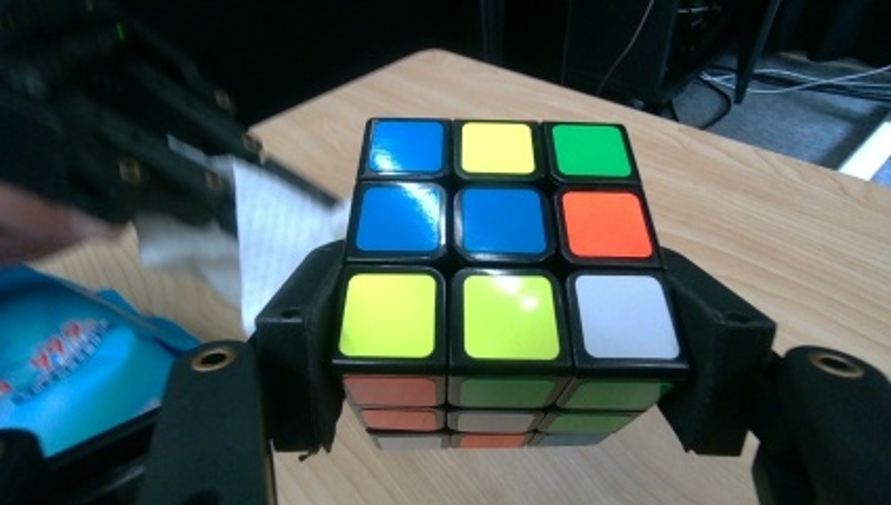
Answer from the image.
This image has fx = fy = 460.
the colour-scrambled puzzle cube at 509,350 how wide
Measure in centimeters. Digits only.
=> 4.9
